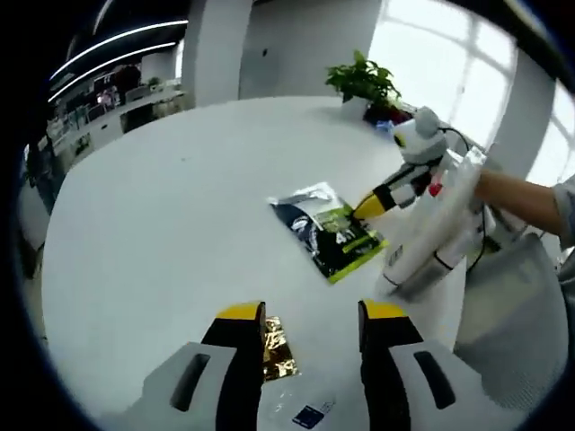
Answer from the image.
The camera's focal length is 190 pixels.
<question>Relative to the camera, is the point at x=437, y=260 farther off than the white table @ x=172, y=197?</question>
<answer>No.</answer>
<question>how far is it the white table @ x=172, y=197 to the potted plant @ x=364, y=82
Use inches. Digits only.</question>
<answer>34.2</answer>
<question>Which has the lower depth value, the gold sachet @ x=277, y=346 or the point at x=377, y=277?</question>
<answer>gold sachet @ x=277, y=346</answer>
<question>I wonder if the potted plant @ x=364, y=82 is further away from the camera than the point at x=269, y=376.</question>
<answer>Yes.</answer>
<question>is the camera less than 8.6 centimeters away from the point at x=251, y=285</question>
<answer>No.</answer>
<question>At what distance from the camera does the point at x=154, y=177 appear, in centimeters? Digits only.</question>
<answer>29.1</answer>
